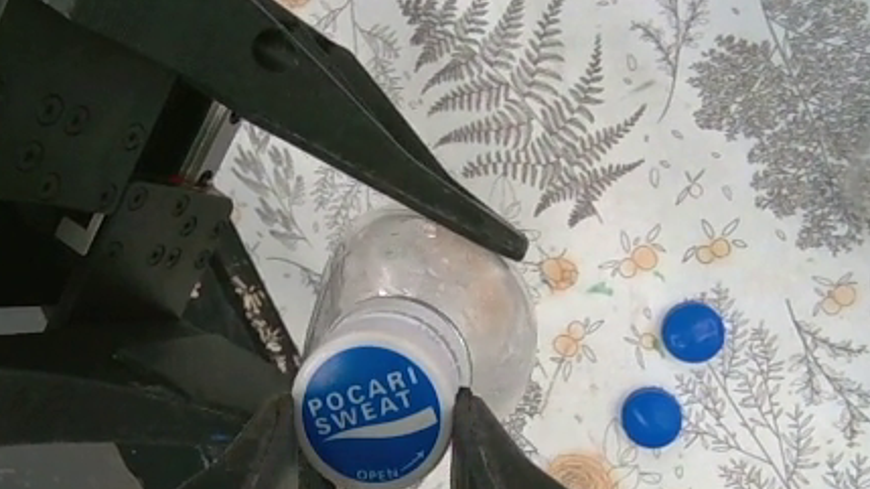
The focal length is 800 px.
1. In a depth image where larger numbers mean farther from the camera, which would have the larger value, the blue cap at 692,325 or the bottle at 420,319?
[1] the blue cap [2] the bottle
1
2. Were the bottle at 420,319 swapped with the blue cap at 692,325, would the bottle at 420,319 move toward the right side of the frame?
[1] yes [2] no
1
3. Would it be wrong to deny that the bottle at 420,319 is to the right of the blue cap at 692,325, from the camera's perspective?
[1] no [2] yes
1
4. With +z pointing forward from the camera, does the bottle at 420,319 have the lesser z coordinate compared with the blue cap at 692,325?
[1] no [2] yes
2
